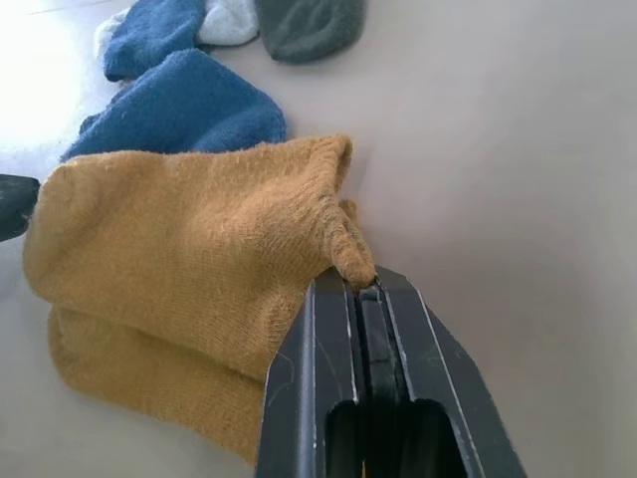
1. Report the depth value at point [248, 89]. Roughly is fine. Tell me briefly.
About 20 centimeters.
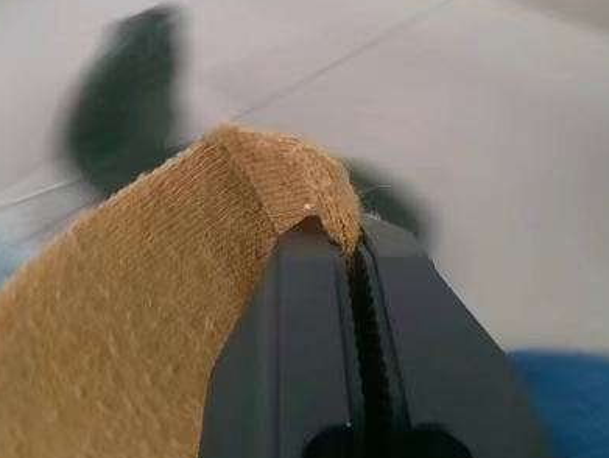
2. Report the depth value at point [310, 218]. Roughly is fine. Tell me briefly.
About 9 centimeters.
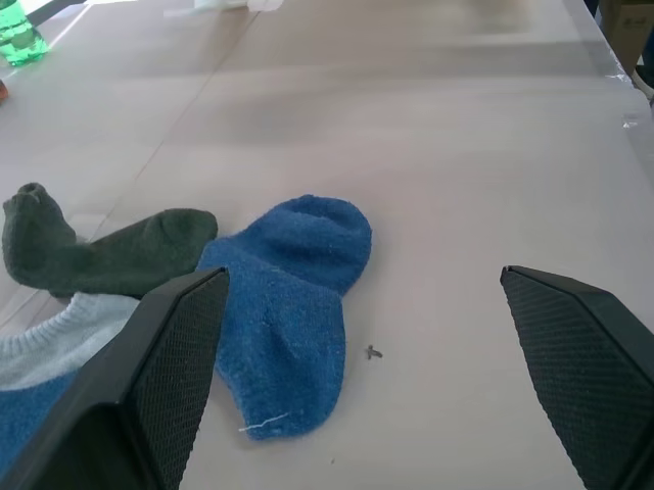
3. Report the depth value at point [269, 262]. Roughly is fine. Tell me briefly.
About 23 centimeters.
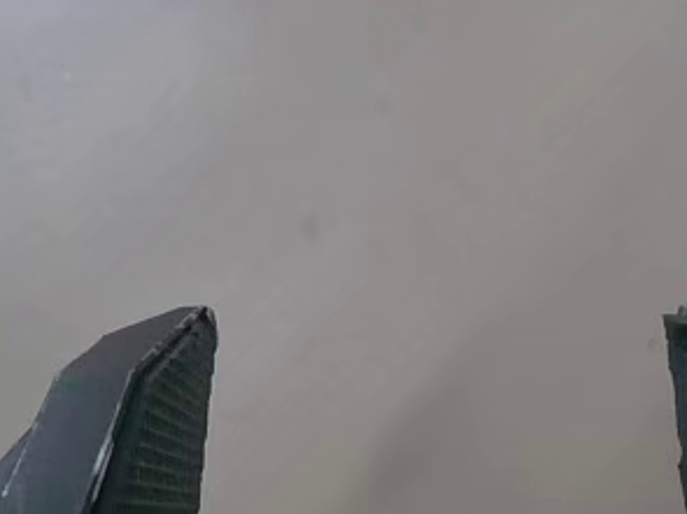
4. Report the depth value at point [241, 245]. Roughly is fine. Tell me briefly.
About 22 centimeters.
